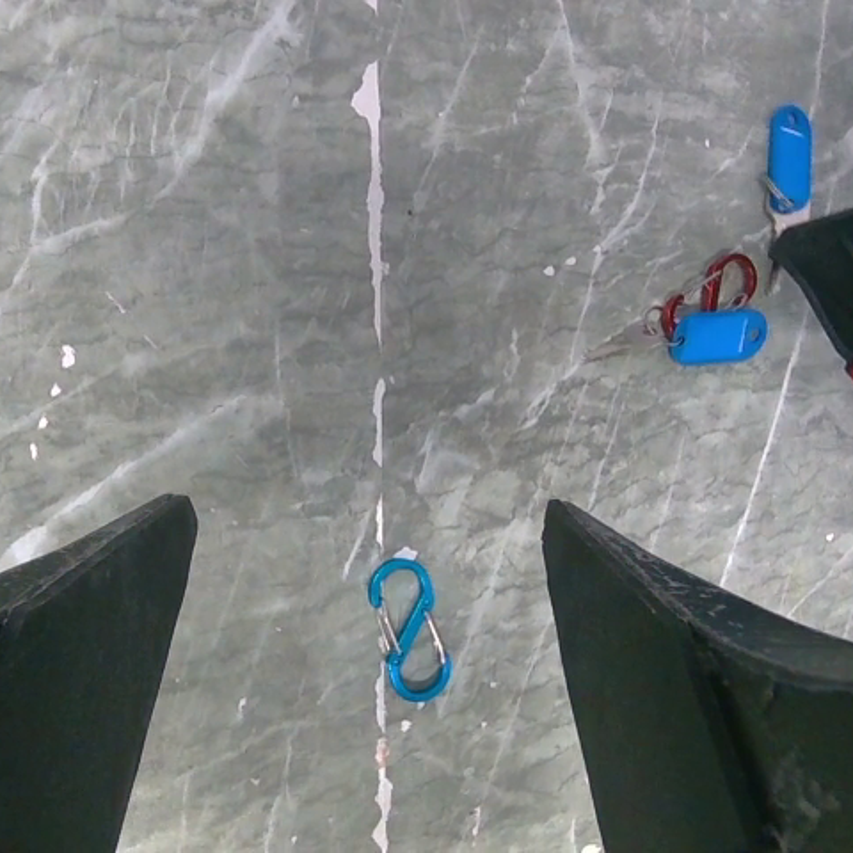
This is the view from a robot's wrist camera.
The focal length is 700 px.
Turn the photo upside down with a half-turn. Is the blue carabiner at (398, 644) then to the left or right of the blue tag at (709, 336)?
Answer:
Right
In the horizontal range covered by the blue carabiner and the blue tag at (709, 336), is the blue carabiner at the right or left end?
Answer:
Left
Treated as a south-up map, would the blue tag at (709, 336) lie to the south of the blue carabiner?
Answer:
Yes
